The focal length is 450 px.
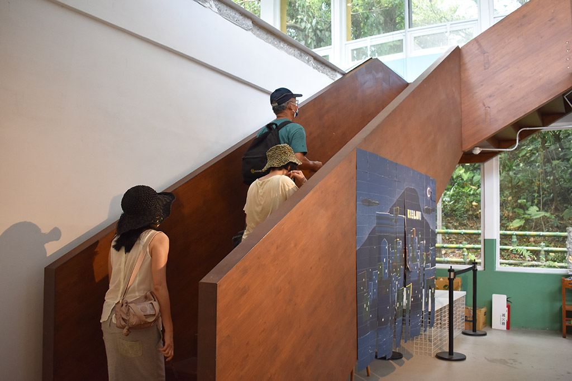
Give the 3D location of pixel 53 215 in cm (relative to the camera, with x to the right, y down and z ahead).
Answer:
(-132, 14, 254)

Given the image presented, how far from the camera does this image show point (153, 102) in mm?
3289

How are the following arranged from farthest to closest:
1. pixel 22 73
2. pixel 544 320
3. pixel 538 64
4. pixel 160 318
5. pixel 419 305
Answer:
pixel 544 320, pixel 538 64, pixel 419 305, pixel 22 73, pixel 160 318

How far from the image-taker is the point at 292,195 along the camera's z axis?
217 cm

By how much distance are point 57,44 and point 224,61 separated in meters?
1.59

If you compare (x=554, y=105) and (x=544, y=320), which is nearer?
(x=554, y=105)

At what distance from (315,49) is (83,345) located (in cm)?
632

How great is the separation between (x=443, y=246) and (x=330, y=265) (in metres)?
6.11

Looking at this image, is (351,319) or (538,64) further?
(538,64)

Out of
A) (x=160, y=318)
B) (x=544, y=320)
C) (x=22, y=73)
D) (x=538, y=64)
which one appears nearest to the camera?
(x=160, y=318)

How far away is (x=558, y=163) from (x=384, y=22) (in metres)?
3.58

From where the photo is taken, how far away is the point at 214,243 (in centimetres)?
313

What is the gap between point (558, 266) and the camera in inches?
273

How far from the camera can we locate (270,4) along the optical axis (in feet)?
23.8

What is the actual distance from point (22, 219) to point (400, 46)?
607 cm

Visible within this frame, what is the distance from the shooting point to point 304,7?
24.1 ft

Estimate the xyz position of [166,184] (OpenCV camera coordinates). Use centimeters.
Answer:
(-89, -4, 334)

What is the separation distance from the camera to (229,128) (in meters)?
4.00

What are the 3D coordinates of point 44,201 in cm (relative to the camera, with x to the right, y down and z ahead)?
(-135, 6, 250)

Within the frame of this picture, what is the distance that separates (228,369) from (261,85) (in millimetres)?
3283

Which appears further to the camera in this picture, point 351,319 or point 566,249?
point 566,249

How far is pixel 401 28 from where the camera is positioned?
702 centimetres

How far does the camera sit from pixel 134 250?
6.56 ft
